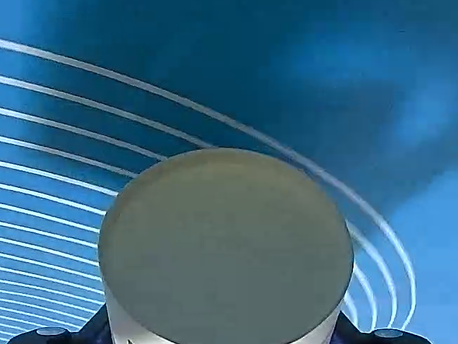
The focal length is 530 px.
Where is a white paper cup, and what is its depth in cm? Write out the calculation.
Pixel: (226, 260)
Opposite edges: (106, 302), (341, 302)
Size in the image = 341 - 106 = 235 px
Real size ~ 3.9 cm
Depth = focal length * real size / size in the image = 530 * 3.9 / 235 = 8.8 cm
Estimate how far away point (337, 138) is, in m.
0.114
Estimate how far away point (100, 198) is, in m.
0.125
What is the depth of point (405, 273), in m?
0.186
